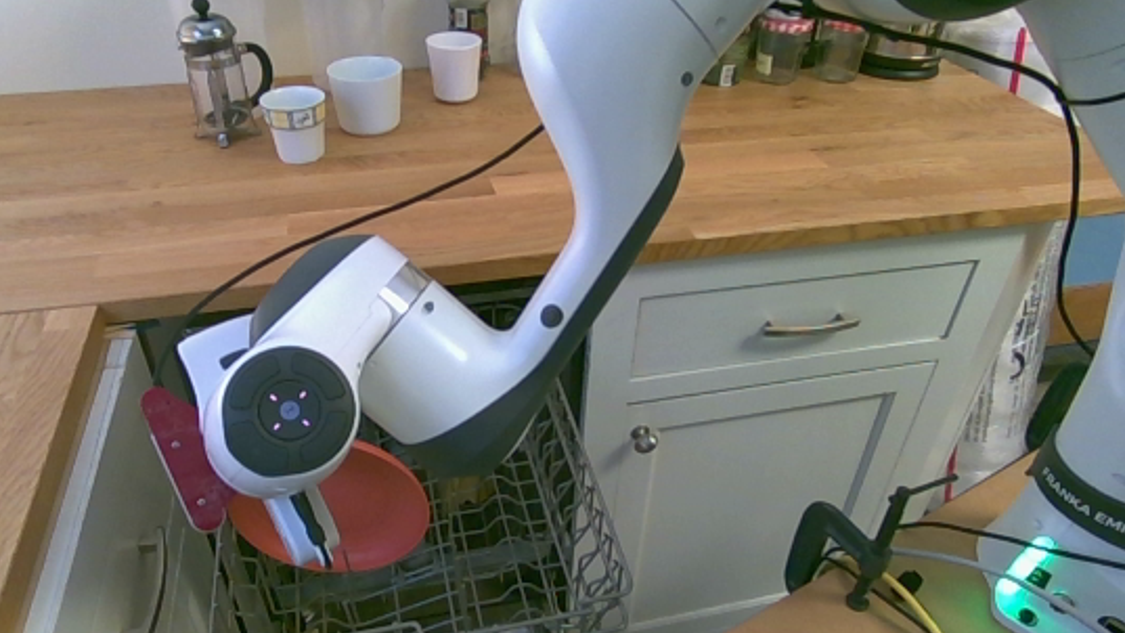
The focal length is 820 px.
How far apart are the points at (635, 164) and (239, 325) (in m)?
0.309
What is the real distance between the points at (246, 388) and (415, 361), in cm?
10.8
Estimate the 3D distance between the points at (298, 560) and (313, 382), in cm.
21.6
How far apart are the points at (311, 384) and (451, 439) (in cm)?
10.7
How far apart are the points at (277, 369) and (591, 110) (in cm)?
21.5
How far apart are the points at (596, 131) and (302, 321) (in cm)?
19.3
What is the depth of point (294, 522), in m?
0.596
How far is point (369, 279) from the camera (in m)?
0.498
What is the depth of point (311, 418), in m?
0.440
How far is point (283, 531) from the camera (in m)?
0.592
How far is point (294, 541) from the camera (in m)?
0.594
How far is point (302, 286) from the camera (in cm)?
49.4
